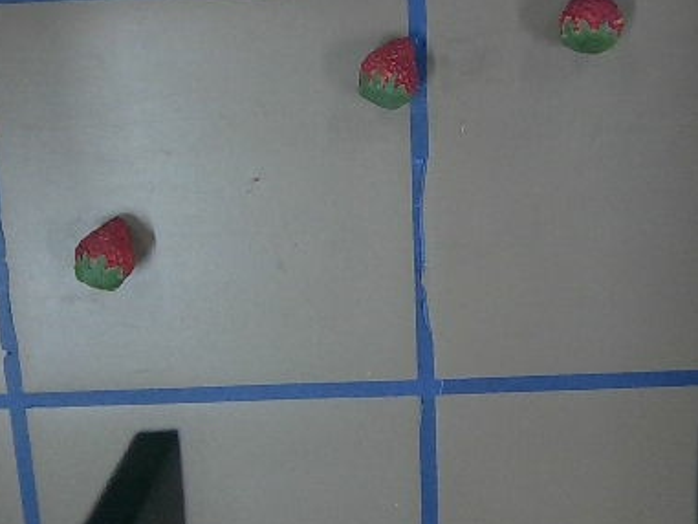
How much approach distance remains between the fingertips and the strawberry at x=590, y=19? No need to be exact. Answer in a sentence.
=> The gripper's remaining advance to be level with the strawberry at x=590, y=19 is 11 inches.
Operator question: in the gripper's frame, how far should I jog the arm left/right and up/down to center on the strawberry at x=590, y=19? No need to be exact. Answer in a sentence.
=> Aligning the claw with the strawberry at x=590, y=19 in the end effector's frame takes 4 inches to the right and 4 inches up.
